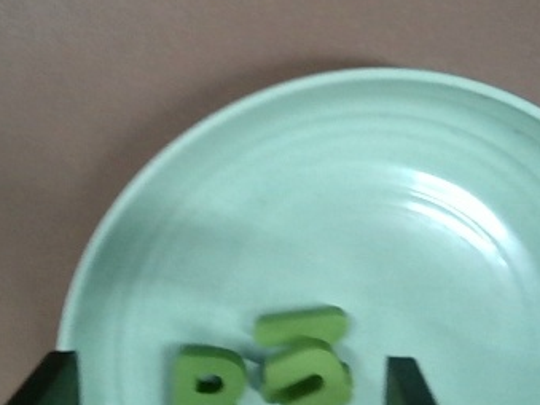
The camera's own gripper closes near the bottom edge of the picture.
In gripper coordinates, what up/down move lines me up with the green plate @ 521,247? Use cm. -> up by 2.9
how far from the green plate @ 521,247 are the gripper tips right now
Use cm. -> 10.9
